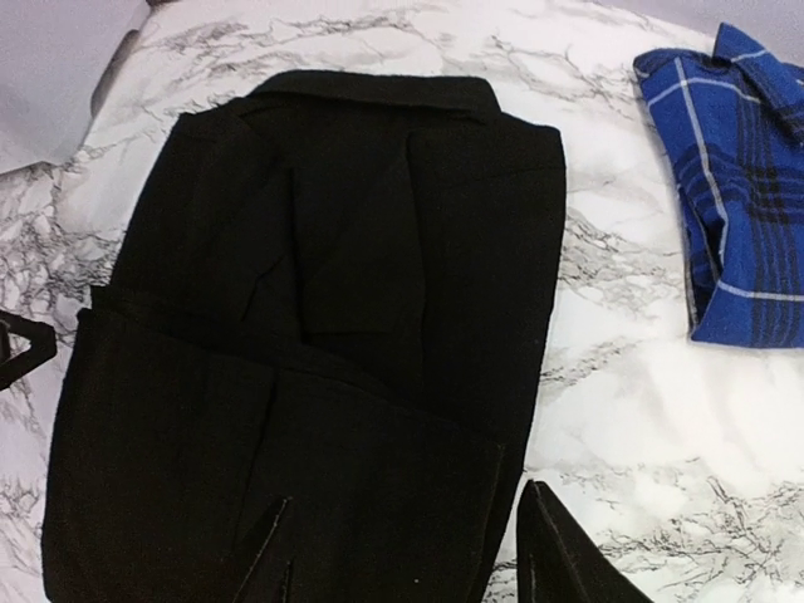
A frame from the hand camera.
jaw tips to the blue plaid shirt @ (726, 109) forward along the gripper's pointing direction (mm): 143
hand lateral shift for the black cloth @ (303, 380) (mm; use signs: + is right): -42
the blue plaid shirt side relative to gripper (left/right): right
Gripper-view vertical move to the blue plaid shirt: up
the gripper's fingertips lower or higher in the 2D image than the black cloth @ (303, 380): lower
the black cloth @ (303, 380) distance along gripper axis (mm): 98
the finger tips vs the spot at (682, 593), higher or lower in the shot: higher
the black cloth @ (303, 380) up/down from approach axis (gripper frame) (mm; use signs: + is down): 32
